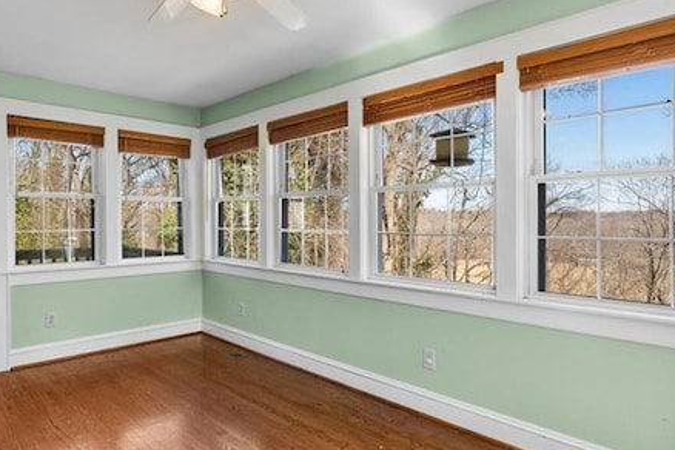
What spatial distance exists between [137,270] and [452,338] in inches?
122

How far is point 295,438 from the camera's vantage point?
2568mm

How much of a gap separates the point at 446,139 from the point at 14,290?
365 centimetres

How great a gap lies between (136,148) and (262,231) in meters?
1.53

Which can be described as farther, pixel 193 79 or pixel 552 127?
pixel 193 79

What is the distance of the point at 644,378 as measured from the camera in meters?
2.17

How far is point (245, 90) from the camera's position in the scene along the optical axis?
4215mm

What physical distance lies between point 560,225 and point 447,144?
844 mm

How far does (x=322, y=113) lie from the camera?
3.54m

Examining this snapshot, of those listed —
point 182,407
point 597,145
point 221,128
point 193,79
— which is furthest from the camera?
point 221,128

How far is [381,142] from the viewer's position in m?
3.31

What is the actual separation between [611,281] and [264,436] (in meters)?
2.02

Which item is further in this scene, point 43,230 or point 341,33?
point 43,230

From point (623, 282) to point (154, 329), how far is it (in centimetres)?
397

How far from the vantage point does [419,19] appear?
281cm

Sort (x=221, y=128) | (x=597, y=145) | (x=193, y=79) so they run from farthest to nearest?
(x=221, y=128), (x=193, y=79), (x=597, y=145)

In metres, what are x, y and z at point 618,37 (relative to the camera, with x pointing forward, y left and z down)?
(2.22, -1.29, -0.87)

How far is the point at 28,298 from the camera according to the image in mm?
3686

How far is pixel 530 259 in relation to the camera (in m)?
2.58

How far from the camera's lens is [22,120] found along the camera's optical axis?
142 inches

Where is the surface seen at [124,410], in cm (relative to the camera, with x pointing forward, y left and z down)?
(286, 140, 122)

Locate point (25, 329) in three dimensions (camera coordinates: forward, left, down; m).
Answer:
(3.67, 2.68, 0.89)
